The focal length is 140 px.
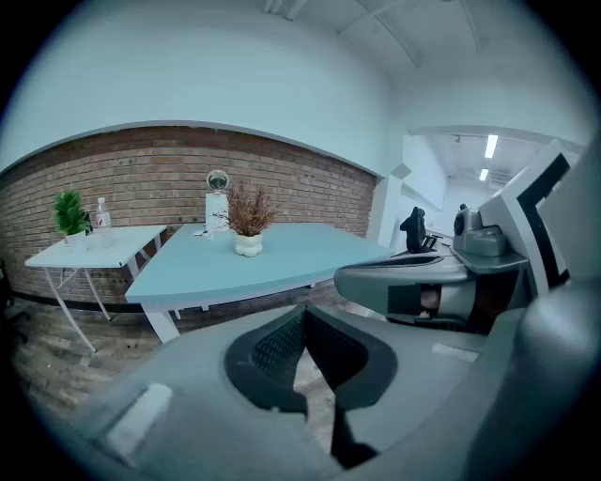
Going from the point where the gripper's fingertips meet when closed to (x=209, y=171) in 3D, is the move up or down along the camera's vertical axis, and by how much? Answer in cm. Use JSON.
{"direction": "up", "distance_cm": 50.9}

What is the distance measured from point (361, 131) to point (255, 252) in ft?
5.104

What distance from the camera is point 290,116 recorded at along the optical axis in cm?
83.6

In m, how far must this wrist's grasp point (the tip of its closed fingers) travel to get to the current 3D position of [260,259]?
0.413

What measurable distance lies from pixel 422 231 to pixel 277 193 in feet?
7.977

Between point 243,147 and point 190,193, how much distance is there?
484 millimetres

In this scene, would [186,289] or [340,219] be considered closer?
[186,289]

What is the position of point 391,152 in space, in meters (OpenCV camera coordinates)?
(1.133, -1.093, 1.458)

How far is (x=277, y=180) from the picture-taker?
107.1 cm

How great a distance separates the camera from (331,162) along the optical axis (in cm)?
126.9

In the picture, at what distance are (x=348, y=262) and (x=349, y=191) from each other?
1191 millimetres

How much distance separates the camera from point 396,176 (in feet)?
5.280

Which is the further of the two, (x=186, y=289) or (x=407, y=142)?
(x=407, y=142)

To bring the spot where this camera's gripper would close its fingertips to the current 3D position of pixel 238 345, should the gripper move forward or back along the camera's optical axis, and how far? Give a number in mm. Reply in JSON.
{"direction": "back", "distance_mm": 56}

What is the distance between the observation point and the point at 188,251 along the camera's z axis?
0.462m

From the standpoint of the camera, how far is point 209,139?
0.734 meters

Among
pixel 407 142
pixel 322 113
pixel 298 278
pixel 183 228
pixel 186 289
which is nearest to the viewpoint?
pixel 186 289

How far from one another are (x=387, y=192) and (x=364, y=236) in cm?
66.7

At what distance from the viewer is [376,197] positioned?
1.735 metres

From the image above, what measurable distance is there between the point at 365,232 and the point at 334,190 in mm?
855

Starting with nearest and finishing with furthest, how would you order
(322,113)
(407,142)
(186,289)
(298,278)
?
(186,289)
(298,278)
(322,113)
(407,142)

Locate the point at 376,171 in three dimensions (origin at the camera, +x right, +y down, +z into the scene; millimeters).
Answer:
(869, -788, 1453)

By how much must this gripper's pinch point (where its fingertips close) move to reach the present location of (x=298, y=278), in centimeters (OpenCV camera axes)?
(-1.8, 6.9, 31.8)

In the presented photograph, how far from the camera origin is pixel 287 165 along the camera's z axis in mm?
1071

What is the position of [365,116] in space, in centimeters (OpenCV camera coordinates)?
(69.5, -133.2, 117.1)

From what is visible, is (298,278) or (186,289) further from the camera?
(298,278)

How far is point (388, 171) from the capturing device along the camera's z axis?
5.062ft
